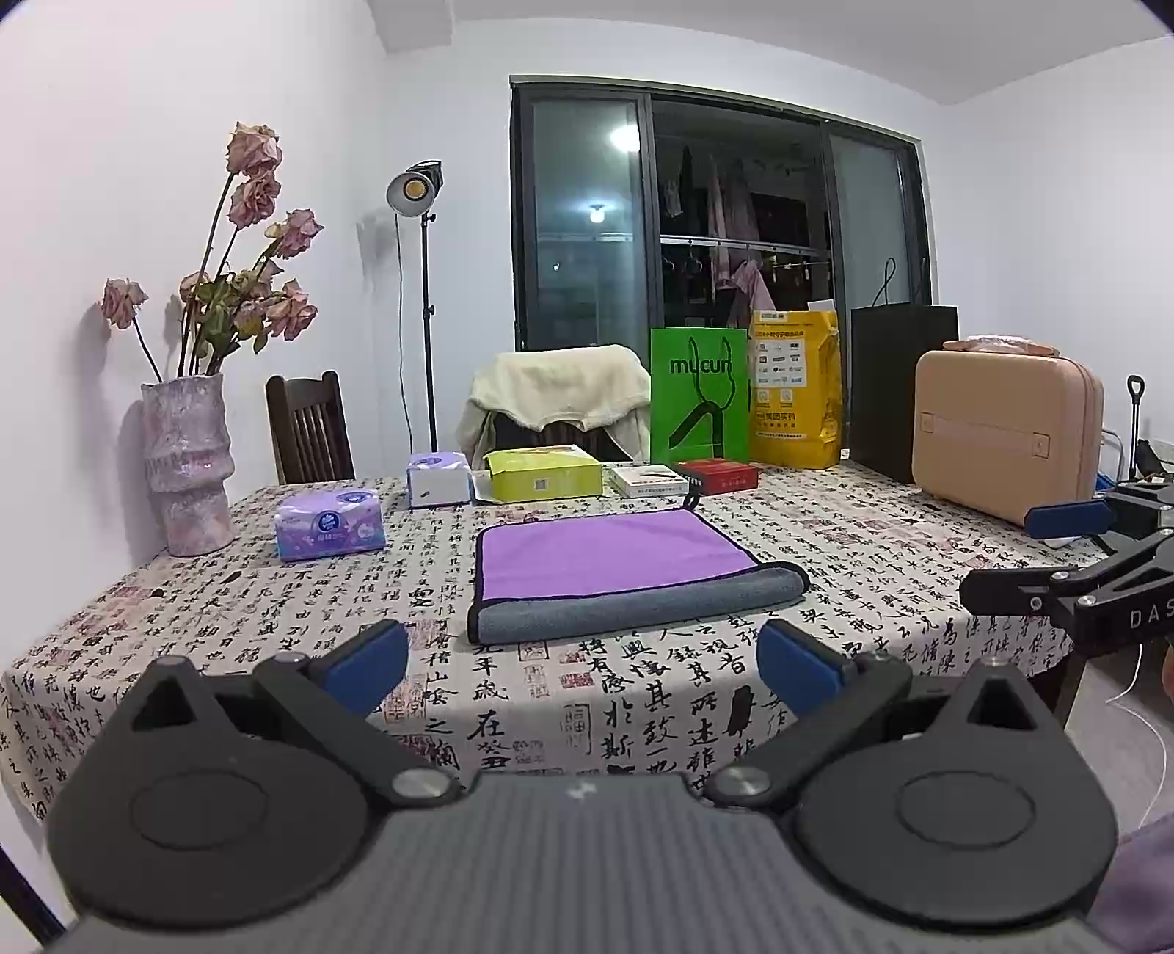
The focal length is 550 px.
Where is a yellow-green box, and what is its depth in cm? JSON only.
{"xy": [544, 474], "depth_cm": 84.0}
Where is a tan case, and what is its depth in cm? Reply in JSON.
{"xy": [1010, 434], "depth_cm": 57.0}
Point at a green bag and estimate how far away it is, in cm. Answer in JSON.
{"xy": [698, 397], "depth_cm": 98.5}
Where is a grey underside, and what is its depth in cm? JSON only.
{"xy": [624, 609], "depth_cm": 44.1}
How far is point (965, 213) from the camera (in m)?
2.46
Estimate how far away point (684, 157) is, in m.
3.29
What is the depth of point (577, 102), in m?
2.17
